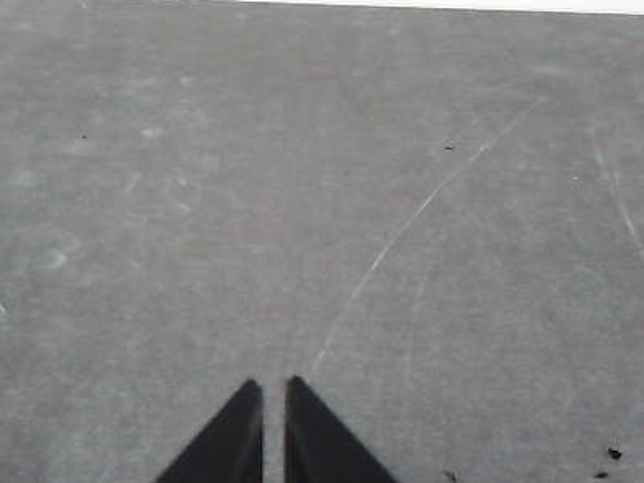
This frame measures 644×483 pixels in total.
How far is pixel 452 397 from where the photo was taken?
0.291m

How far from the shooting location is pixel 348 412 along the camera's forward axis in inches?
11.00

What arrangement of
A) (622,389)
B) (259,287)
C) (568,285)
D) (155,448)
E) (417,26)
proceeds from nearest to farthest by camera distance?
(155,448) → (622,389) → (259,287) → (568,285) → (417,26)

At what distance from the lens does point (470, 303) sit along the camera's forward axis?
1.117 ft

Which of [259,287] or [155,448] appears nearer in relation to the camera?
[155,448]

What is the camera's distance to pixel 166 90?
0.508m

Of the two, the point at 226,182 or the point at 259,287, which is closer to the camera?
the point at 259,287

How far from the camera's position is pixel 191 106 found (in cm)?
48.8

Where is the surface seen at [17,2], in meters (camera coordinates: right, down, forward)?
(-0.273, -0.214, 0.638)

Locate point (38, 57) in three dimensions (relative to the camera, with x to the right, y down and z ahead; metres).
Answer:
(-0.213, -0.138, 0.537)

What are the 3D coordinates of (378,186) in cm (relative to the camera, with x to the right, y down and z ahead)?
(3.2, -3.2, 42.2)

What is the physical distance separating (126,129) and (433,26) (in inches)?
13.22

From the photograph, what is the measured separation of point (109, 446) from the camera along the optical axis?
255 mm

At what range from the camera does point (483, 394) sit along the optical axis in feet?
0.964

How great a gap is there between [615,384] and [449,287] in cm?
8.1

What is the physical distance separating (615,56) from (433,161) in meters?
0.281

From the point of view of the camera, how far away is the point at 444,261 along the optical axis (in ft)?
1.205

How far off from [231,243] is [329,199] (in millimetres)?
69

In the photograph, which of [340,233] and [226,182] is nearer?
[340,233]

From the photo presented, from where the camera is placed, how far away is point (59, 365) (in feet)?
0.931

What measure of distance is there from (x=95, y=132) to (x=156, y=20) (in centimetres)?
21.9

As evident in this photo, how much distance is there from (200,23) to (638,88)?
35.7 centimetres

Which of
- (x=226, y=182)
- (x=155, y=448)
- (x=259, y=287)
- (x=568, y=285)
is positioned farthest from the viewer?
(x=226, y=182)
